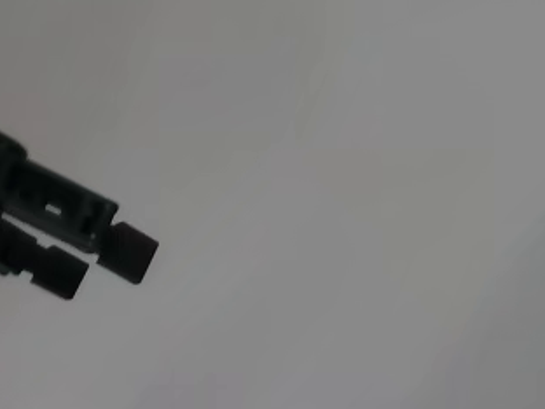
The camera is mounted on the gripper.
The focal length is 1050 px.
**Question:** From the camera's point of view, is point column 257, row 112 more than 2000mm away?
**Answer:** no

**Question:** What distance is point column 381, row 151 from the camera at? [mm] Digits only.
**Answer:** 595

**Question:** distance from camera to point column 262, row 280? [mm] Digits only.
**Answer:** 617

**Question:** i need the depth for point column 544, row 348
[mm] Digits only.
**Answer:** 484

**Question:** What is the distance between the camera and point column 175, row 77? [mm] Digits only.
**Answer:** 738

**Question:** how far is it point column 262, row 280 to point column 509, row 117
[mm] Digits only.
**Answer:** 173

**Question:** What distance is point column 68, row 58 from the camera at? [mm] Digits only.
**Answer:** 831

